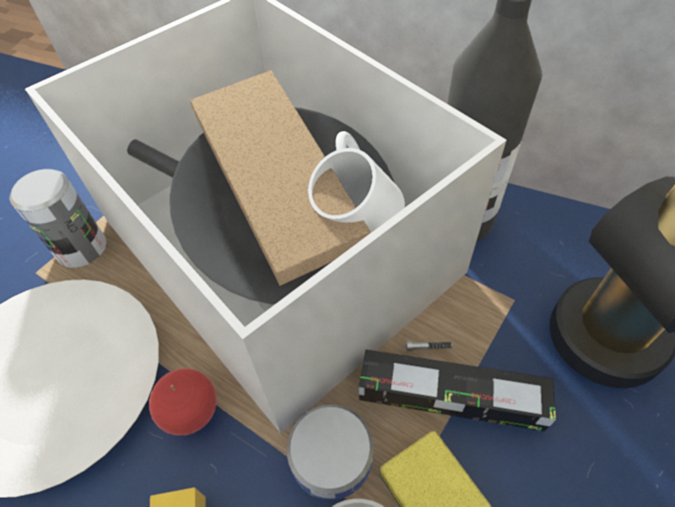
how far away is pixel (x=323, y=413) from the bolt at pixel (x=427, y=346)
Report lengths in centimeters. 14.6 centimeters.
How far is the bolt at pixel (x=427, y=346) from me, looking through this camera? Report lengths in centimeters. 59.0 centimeters.
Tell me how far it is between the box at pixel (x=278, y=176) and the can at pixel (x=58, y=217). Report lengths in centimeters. 28.3 centimeters.
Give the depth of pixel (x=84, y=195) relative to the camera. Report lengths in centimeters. 76.2 centimeters.
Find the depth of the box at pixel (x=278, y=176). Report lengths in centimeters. 52.3 centimeters.
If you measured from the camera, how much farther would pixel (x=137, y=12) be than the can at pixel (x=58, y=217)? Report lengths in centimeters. 44.2 centimeters.
